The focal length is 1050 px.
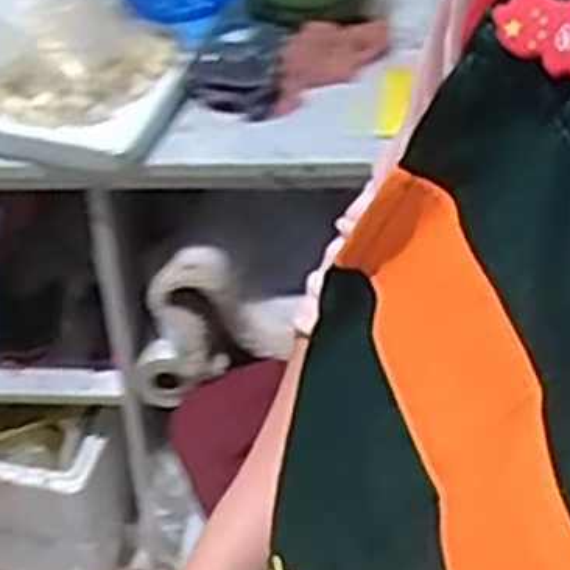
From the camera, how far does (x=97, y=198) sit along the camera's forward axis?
111.4 centimetres

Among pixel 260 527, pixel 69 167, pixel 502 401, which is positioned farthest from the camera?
pixel 69 167

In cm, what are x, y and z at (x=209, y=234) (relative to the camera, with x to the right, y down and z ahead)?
(-8.0, -5.3, 111.0)

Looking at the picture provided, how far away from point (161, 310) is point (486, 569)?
0.902 meters

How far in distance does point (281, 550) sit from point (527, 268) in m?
0.130

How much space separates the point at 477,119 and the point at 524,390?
71 mm

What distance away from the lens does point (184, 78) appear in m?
1.087

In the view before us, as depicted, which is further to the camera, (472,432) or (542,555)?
(472,432)

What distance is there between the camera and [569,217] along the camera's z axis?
0.245m

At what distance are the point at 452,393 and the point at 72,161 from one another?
80.4 centimetres

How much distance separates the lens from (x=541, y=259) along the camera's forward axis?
25.1cm

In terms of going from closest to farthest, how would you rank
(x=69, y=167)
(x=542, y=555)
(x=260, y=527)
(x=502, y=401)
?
1. (x=542, y=555)
2. (x=502, y=401)
3. (x=260, y=527)
4. (x=69, y=167)

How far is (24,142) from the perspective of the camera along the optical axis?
3.392 ft

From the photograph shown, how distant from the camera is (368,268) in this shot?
318 mm

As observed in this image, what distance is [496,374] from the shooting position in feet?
0.834

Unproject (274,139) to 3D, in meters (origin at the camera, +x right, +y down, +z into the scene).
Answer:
(-0.012, -0.144, 1.064)

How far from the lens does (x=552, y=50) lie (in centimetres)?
24.9

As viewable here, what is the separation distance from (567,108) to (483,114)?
0.026m

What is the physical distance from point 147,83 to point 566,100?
2.827 ft

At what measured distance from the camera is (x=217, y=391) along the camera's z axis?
116.7 cm

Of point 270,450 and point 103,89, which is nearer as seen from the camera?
point 270,450

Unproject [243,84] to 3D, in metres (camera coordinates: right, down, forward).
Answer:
(-0.044, -0.204, 1.090)

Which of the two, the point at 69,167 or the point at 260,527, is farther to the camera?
the point at 69,167
